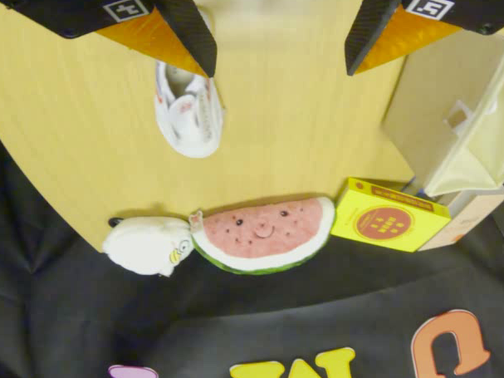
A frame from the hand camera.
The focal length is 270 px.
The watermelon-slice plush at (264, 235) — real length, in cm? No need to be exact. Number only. 27
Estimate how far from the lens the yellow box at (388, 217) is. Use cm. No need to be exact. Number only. 56
